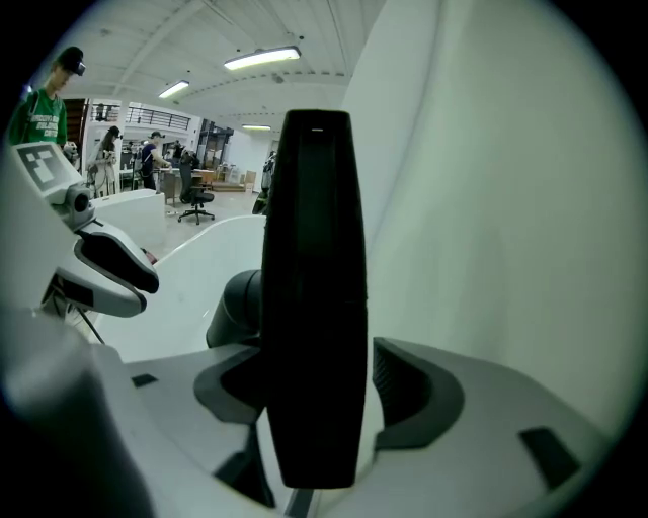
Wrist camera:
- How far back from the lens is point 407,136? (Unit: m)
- 0.255 metres
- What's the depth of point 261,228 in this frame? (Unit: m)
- 1.067 metres
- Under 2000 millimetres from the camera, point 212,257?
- yes
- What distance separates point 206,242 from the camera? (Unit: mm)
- 789 millimetres
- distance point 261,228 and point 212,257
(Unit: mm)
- 401 millimetres
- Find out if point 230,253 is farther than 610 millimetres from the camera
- yes
